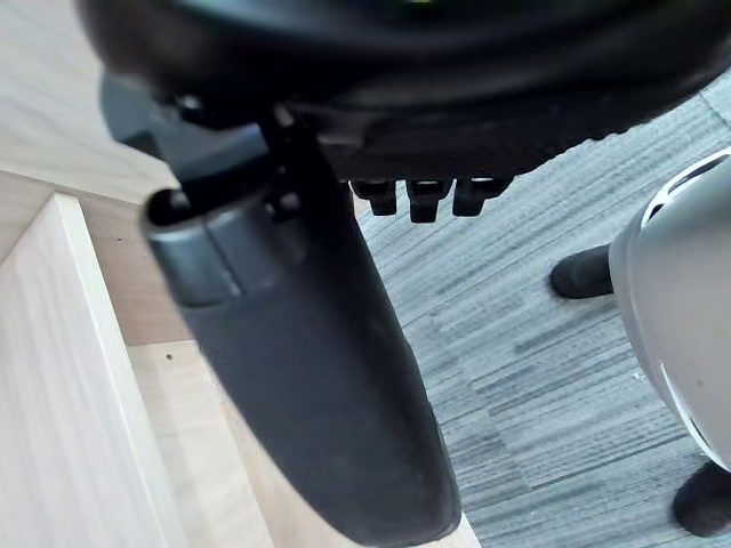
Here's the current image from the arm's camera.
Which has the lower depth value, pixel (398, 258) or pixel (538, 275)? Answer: Pixel (538, 275).
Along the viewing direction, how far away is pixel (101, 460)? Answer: 252 mm.
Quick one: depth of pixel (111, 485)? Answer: 247 mm.
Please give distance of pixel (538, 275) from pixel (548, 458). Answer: 283 mm.
